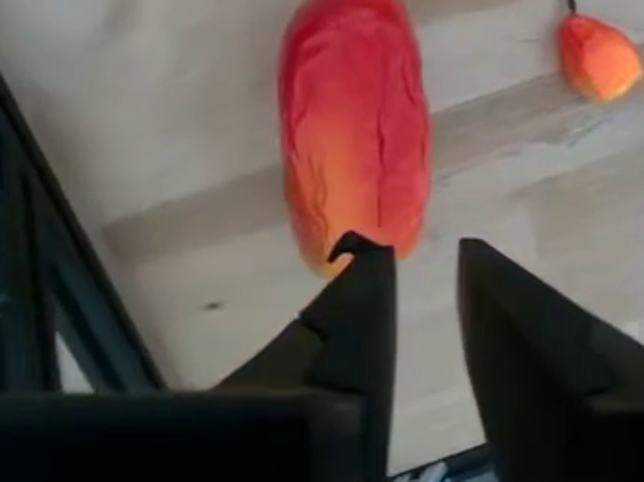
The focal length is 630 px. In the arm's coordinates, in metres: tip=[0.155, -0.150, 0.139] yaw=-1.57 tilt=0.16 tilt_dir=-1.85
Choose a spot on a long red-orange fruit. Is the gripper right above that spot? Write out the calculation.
Long red-orange fruit: pixel (351, 120)
Going straight down, the gripper lands at: (349, 87)
Error right in the picture ≈ 0.000 m
Error up in the picture ≈ -0.011 m
Picture right, in the arm's axes = (cos(yaw), sin(yaw)) = (cos(-1.57), sin(-1.57)) = (0.001, -1.000)
Picture up, in the arm's axes = (-sin(yaw), cos(yaw)) = (1.000, 0.001)
Move = error right × picture right + error up × picture up = 0.000 × (0.001, -1.000) + (-0.011) × (1.000, 0.001) = (-0.011, 0.000) m
New position = tip + move = (0.155, -0.150) + (-0.011, 0.000) = (0.144, -0.150) m
Length of the move = √((-0.011)² + 0.000²) = 0.011 m
Lined up (within 0.02 m)? 0.011 < 0.02, so yes
